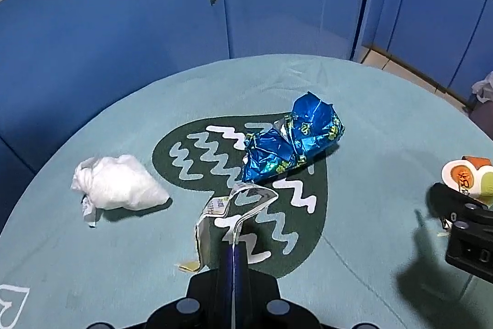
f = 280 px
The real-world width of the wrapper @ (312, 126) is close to 1.5 inches.
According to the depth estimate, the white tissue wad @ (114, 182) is 6.9 inches from the camera.
